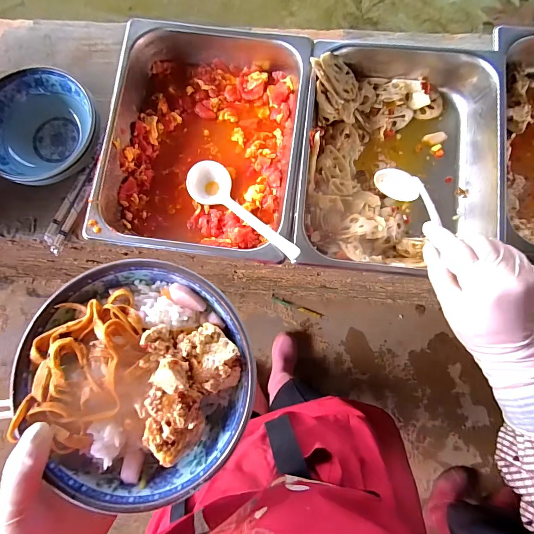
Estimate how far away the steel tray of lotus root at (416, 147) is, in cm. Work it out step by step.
Endpoints: (398, 43), (398, 272)
Actual span ≈ 32.0 cm
Span in the image = 272 - 43 = 229 px
Focal length ≈ 340 px
Distance = focal length * actual span / span in the image = 340 * 32.0 / 229 = 47.5 cm
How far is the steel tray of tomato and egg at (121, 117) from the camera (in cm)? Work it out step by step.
Endpoints: (212, 25), (185, 253)
Actual span ≈ 32.1 cm
Span in the image = sqrt((212 - 185)^2 + (253 - 25)^2) = 230 px
Distance = focal length * actual span / span in the image = 340 * 32.1 / 230 = 47.5 cm
